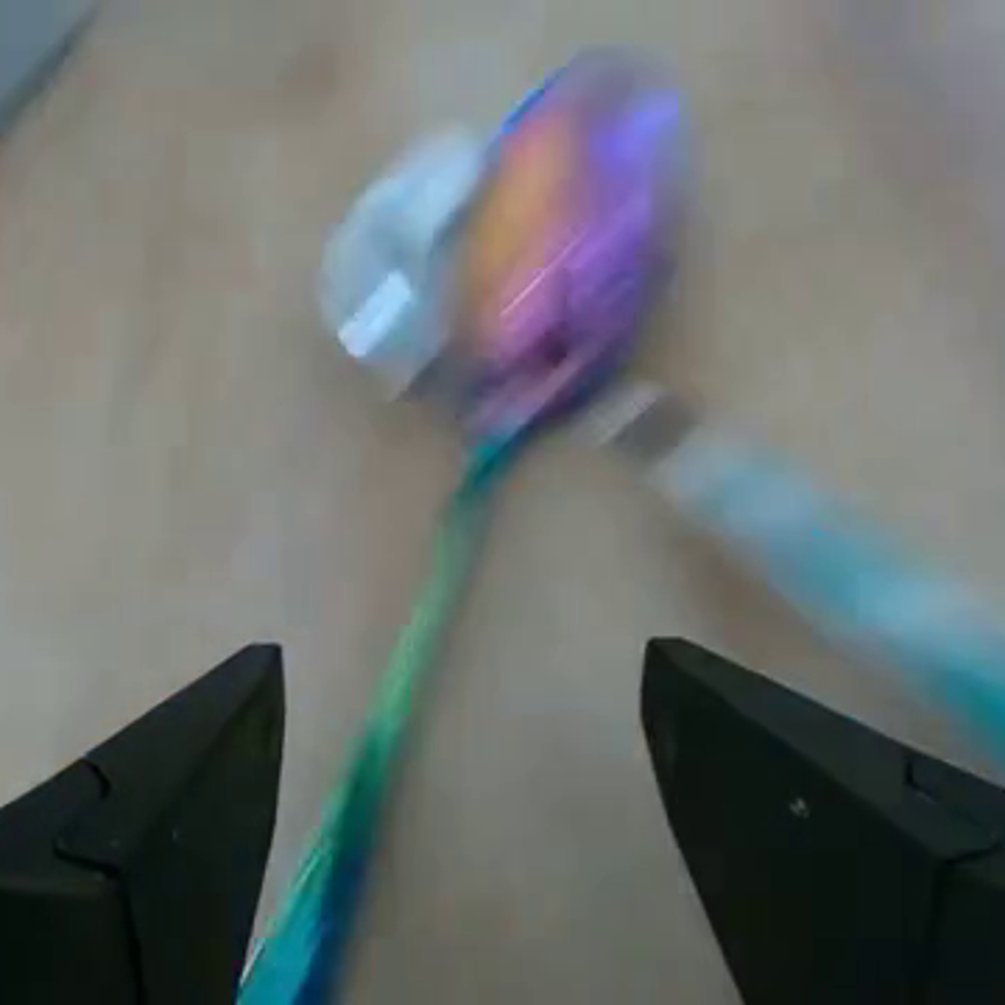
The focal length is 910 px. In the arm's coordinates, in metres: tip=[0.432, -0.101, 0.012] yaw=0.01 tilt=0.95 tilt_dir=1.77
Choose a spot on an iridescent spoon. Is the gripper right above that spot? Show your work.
Iridescent spoon: at (556, 227)
Spot straight below the gripper: (482, 723)
Error right in the image ~ 0.021 m
Error up in the image ~ 0.067 m
Image right, in the arm's axes = (cos(yaw), sin(yaw)) = (cos(0.01), sin(0.01)) = (1.000, 0.010)
Image up, in the arm's axes = (-sin(yaw), cos(yaw)) = (-0.010, 1.000)
Move = error right * image right + error up * image up = 0.021 * (1.000, 0.010) + 0.067 * (-0.010, 1.000) = (0.020, 0.067) m
New position = tip + move = (0.432, -0.101) + (0.020, 0.067) = (0.452, -0.034) m
Length of the move = sqrt(0.020**2 + 0.067**2) = 0.070 m
Lined up (within 0.02 m)? 0.070 >= 0.02, so no
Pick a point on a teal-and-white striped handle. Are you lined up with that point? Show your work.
Teal-and-white striped handle: at (872, 584)
Spot straight below the gripper: (482, 723)
Error right in the image ~ 0.053 m
Error up in the image ~ 0.012 m
Image right, in the arm's axes = (cos(yaw), sin(yaw)) = (cos(0.01), sin(0.01)) = (1.000, 0.010)
Image up, in the arm's axes = (-sin(yaw), cos(yaw)) = (-0.010, 1.000)
Move = error right * image right + error up * image up = 0.053 * (1.000, 0.010) + 0.012 * (-0.010, 1.000) = (0.053, 0.013) m
New position = tip + move = (0.432, -0.101) + (0.053, 0.013) = (0.485, -0.088) m
Length of the move = sqrt(0.053**2 + 0.013**2) = 0.055 m
Lined up (within 0.02 m)? 0.055 >= 0.02, so no
